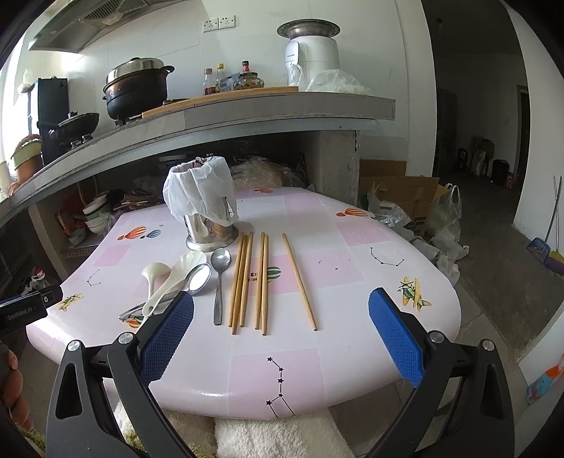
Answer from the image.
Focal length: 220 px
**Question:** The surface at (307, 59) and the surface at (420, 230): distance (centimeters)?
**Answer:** about 105.9 centimeters

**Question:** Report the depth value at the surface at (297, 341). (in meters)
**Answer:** about 0.230 meters

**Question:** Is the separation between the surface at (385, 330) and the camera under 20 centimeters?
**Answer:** yes

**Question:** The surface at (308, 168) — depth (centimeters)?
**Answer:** about 81.3 centimeters

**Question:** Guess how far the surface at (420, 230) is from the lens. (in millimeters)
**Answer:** about 1062 millimeters

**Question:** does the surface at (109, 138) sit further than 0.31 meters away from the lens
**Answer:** yes

